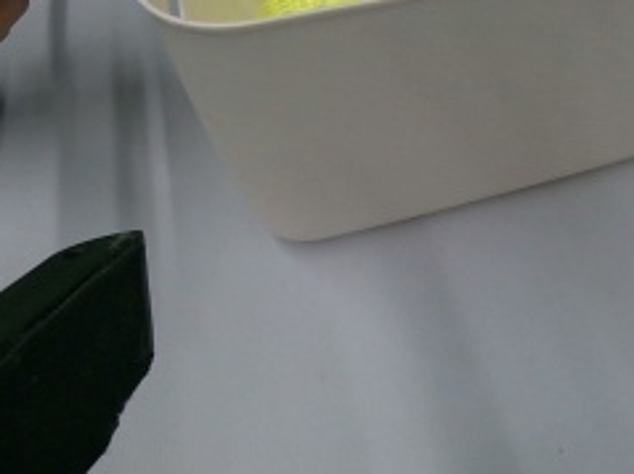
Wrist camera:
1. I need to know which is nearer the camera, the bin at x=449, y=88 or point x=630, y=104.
the bin at x=449, y=88
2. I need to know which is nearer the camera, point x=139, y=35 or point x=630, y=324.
point x=630, y=324
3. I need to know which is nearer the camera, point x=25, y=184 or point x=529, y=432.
point x=529, y=432
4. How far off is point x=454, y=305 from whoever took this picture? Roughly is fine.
approximately 270 mm
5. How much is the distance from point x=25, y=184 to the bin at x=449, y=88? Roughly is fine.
approximately 253 mm
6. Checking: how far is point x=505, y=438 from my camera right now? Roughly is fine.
approximately 238 mm
